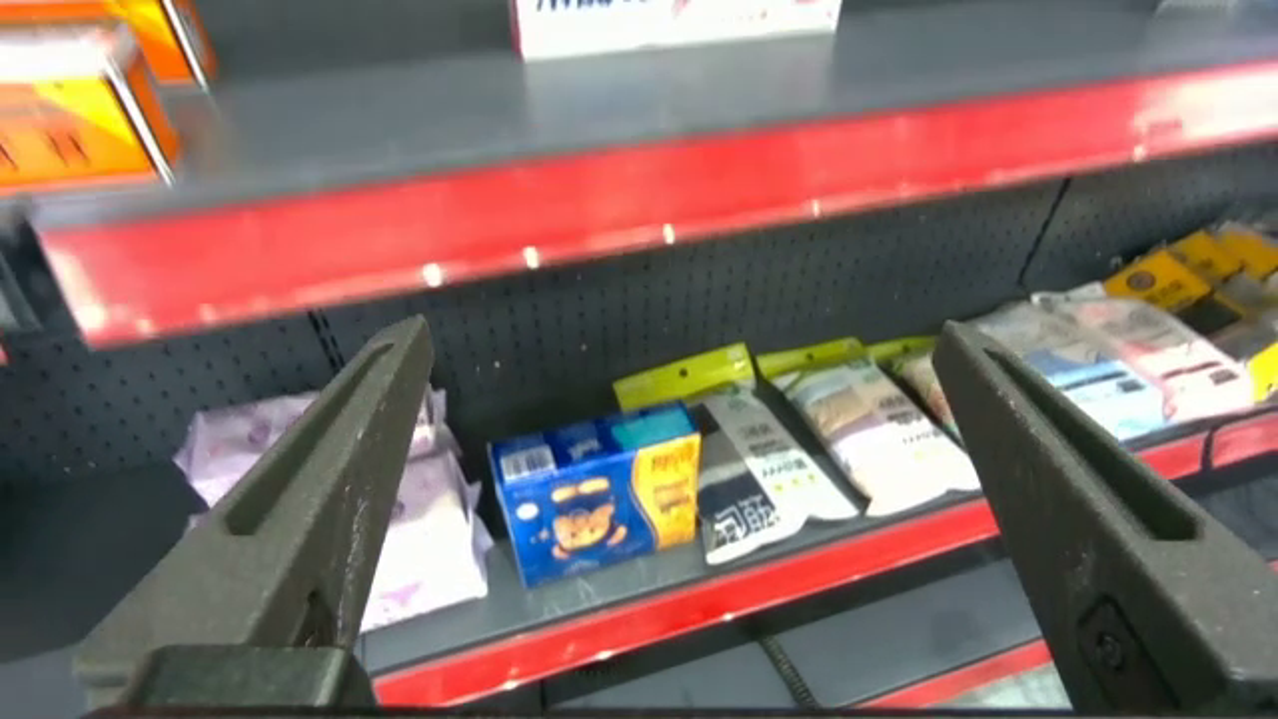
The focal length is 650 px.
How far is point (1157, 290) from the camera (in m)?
0.817
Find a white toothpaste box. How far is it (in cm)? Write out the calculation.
Location: (592, 36)
Endpoints: (516, 29), (833, 29)
Size in the image = 833 - 516 = 317 px
True size ~ 18.6 cm
Depth = focal length * true size / size in the image = 650 * 18.6 / 317 = 38.1 cm
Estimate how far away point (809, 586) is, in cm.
60.3
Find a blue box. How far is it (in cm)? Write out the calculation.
Location: (596, 478)
Endpoints: (506, 516), (697, 471)
Size in the image = sqrt((697 - 506)**2 + (516 - 471)**2) = 196 px
True size ~ 15.6 cm
Depth = focal length * true size / size in the image = 650 * 15.6 / 196 = 51.7 cm
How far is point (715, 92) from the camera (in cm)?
30.3
